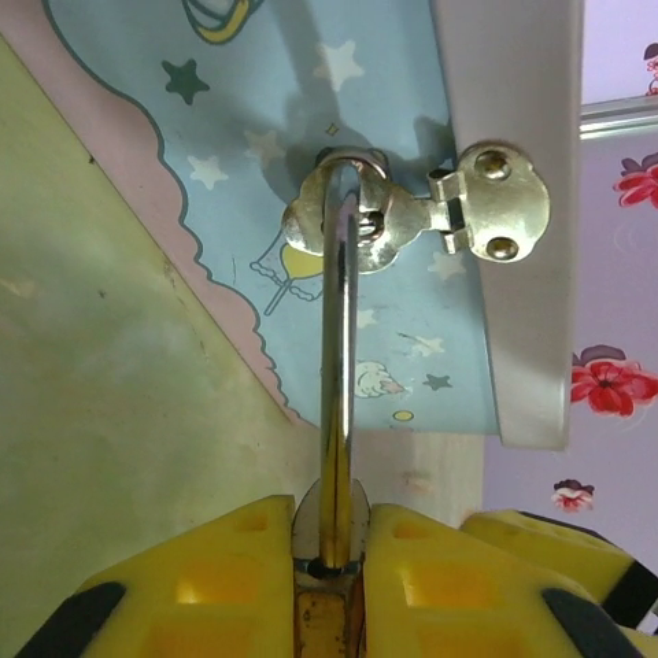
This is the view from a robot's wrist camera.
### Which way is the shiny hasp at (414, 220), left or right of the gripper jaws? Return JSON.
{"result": "right"}

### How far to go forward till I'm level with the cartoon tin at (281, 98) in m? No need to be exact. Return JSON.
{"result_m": 0.01}

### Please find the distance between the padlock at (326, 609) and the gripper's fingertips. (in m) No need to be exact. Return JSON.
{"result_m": 0.03}

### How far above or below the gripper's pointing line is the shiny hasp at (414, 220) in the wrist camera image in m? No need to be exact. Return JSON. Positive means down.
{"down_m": -0.05}

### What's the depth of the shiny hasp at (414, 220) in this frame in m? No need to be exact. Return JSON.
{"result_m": 0.08}

